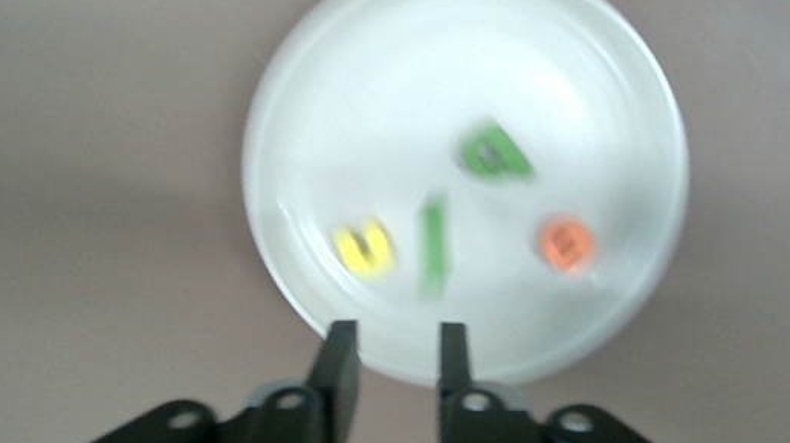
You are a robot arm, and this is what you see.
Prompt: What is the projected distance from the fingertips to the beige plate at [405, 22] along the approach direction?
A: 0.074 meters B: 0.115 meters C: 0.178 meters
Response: B

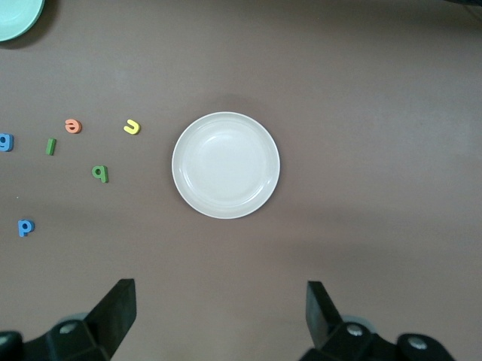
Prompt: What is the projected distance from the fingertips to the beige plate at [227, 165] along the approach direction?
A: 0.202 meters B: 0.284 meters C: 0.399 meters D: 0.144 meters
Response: C

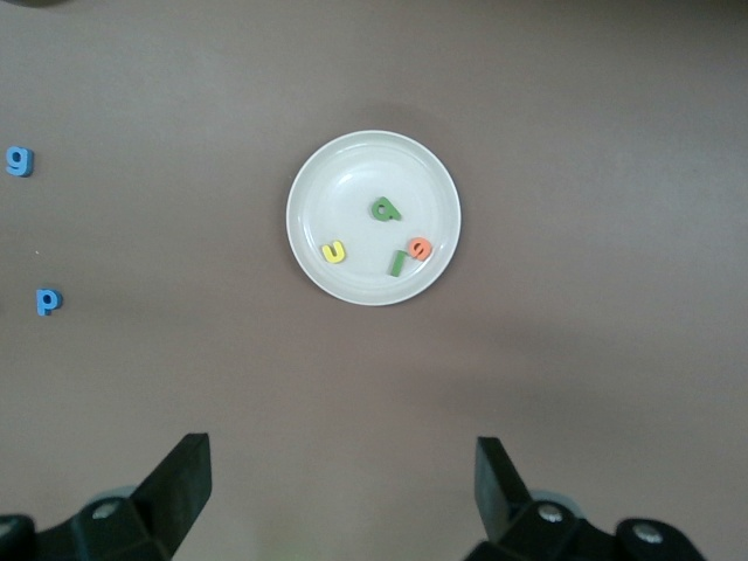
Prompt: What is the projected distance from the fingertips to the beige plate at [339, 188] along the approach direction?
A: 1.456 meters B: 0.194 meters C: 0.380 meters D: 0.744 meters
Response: C

